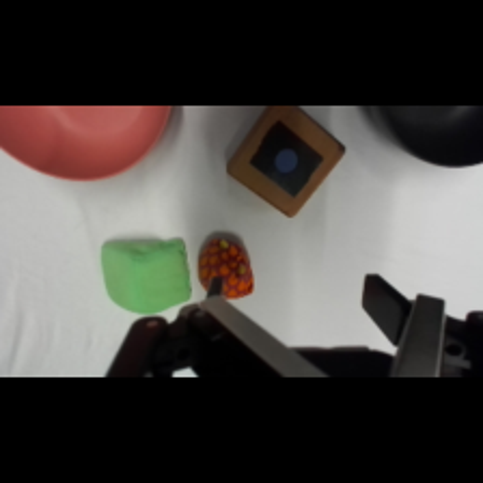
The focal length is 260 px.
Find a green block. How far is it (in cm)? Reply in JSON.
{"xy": [147, 274], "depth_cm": 29.3}
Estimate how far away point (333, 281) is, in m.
0.350
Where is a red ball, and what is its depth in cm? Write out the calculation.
Location: (225, 266)
Edge pixels: (199, 266), (249, 266)
Size in the image = 249 − 199 = 50 px
True size ≈ 5.7 cm
Distance = focal length × true size ÷ size in the image = 260 × 5.7 ÷ 50 = 29.6 cm
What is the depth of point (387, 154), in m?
0.297
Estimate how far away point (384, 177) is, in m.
0.306
